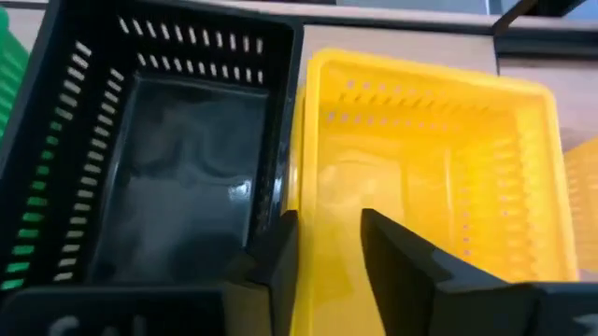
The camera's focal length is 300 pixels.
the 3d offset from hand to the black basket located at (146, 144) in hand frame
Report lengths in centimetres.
Left by 10.5 cm, up by 0.8 cm, forward by 8.0 cm.
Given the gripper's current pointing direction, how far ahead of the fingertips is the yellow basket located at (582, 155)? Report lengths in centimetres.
12.7 cm.
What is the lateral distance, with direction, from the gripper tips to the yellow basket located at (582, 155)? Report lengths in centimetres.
Right by 20.8 cm.
